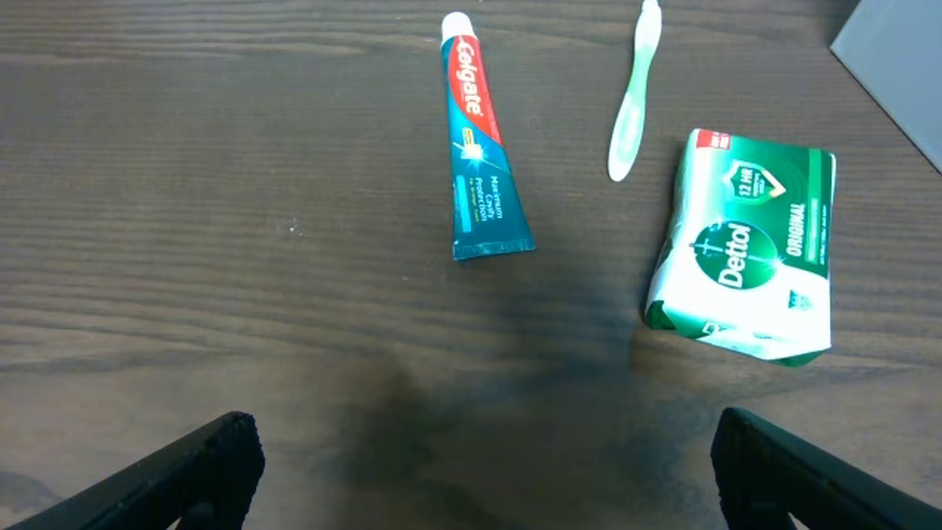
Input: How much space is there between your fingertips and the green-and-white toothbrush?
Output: About 7.2 inches.
